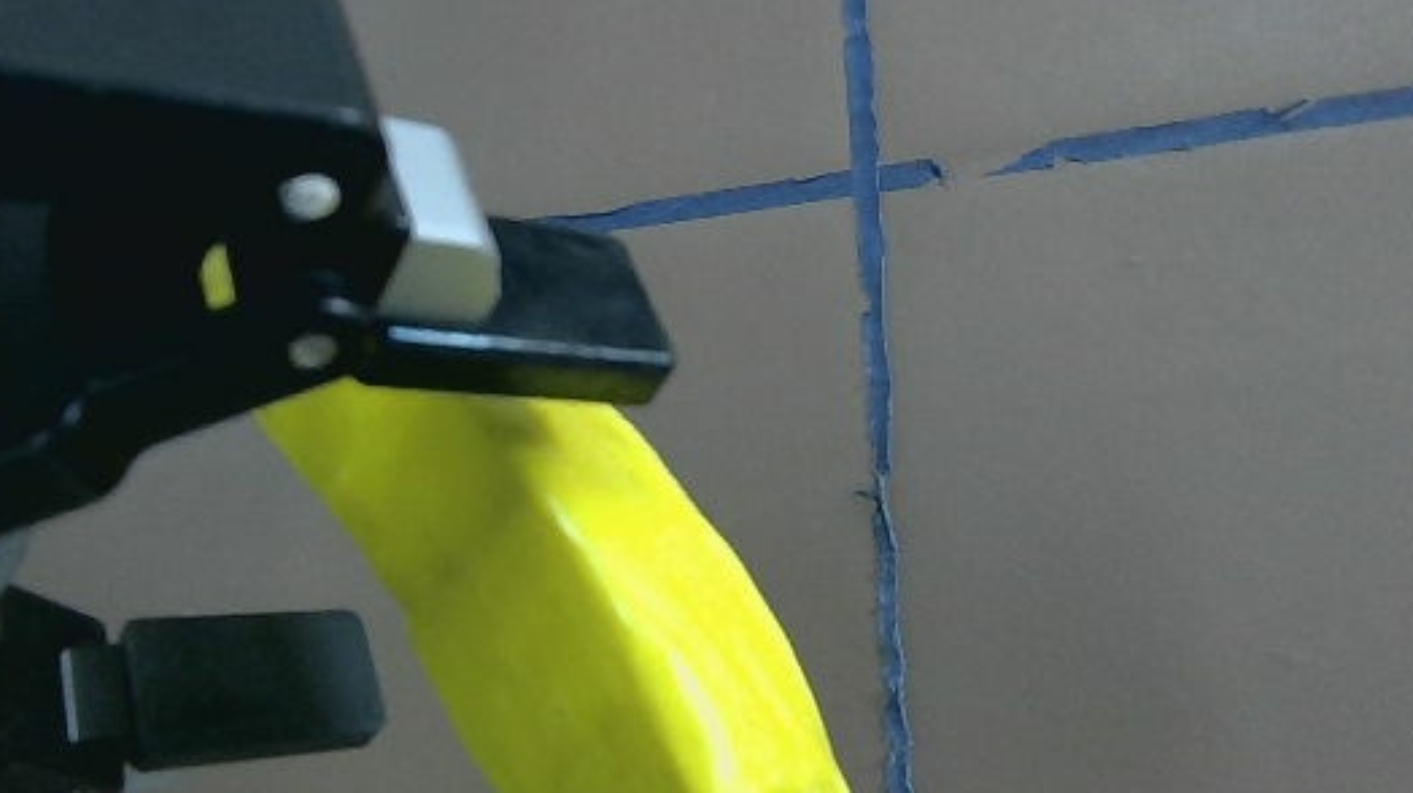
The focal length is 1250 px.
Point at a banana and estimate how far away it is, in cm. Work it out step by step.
Position in the image: (613, 681)
Endpoints: (485, 779), (780, 626)
Apparent span = sqrt((780 - 485)^2 + (779 - 626)^2) = 332 px
True span: about 3.7 cm
Distance from the camera = focal length * true span / apparent span = 1250 * 3.7 / 332 = 13.9 cm
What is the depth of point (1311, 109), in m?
0.39
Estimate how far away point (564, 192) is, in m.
0.47
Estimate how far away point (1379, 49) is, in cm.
38.3
